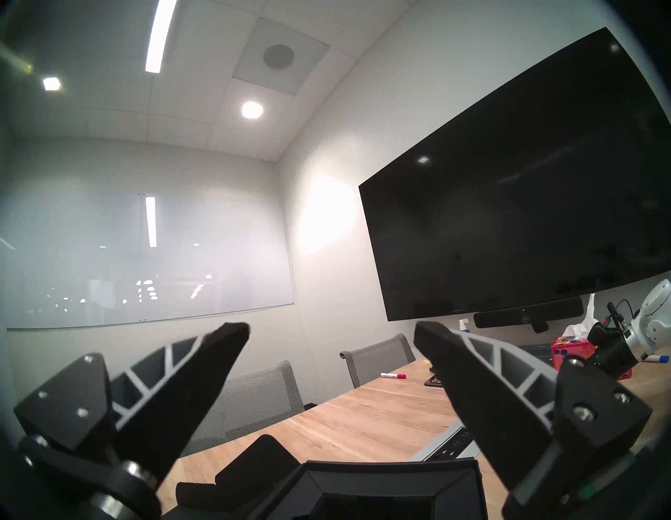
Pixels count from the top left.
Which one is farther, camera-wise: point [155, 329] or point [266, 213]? Point [266, 213] is further.
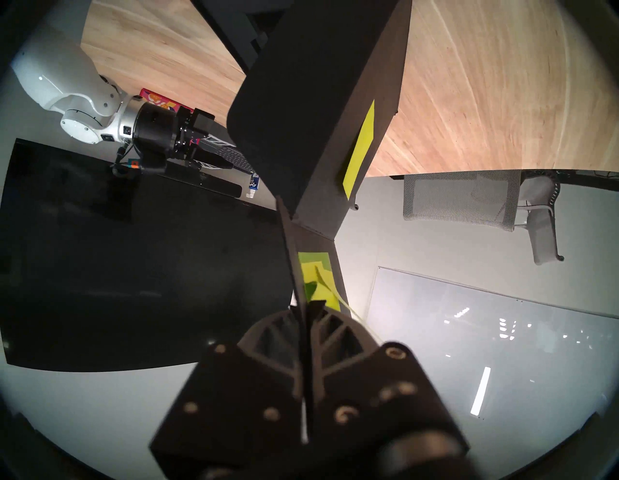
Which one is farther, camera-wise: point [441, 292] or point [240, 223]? Point [441, 292] is further.
